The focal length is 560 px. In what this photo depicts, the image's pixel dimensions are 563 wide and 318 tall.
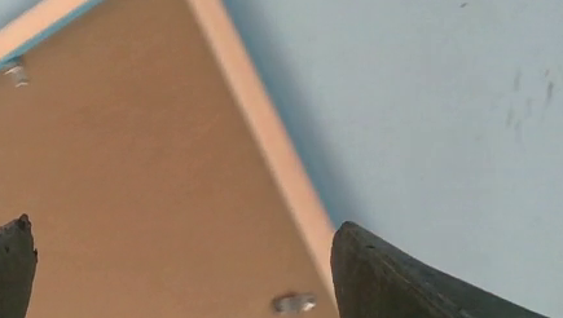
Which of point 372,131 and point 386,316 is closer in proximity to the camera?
point 386,316

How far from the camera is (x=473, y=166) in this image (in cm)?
27.8

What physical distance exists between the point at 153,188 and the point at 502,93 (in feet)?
0.588

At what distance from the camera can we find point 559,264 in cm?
27.3

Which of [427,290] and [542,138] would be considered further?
[542,138]

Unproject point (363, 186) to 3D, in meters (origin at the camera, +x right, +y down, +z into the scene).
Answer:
(0.039, 0.014, 0.286)

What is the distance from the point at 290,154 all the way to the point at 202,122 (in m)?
0.050

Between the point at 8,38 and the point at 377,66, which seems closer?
the point at 377,66

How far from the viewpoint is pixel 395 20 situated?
281 mm

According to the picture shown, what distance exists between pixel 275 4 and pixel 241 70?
0.037 metres

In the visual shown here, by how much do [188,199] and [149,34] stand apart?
94 millimetres

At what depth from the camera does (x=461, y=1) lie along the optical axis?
0.904 feet

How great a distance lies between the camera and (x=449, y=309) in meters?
0.094

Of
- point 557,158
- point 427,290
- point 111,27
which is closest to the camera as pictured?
point 427,290

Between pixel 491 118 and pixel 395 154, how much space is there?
4.5cm

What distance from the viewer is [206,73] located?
297mm

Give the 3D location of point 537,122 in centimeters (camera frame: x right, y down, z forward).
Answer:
(11.3, -1.6, 27.2)

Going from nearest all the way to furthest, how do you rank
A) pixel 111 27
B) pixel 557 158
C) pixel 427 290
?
pixel 427 290 < pixel 557 158 < pixel 111 27

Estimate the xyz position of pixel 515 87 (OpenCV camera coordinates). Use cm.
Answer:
(10.4, -3.2, 27.3)

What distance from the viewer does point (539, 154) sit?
0.273 metres

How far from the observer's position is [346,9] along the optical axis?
28.4cm

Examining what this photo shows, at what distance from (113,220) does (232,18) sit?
0.130 m

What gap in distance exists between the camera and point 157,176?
304mm
